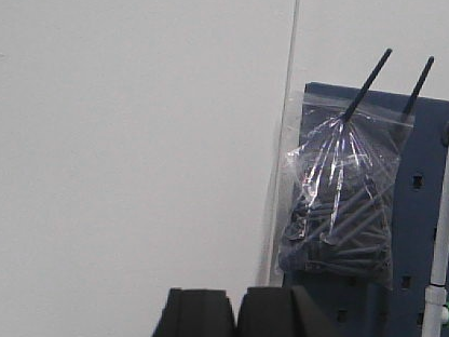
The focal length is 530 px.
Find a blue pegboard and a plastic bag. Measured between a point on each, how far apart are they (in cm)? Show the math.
Blue pegboard: pixel (376, 317), depth ~ 83.7 cm
Plastic bag: pixel (344, 165), depth ~ 77.1 cm
Difference in the image plane ~ 24.1 cm
Depth difference = 83.7 - 77.1 = 6.6 cm
Total distance = sqrt(difference in the image plane**2 + depth difference**2) = sqrt(24.1**2 + 6.6**2) = 25.0 cm
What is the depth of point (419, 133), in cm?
83.1
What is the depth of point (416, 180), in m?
0.84
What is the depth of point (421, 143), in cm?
83.3
